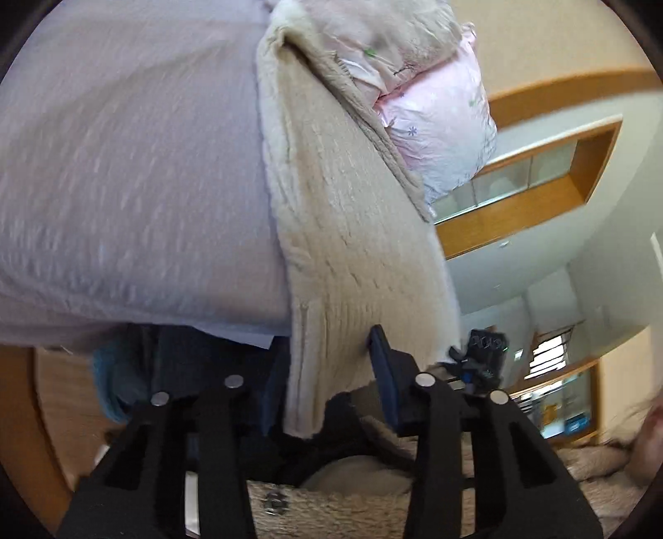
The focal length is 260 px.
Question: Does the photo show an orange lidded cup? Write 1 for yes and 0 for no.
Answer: 0

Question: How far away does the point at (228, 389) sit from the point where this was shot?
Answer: Roughly 0.070 m.

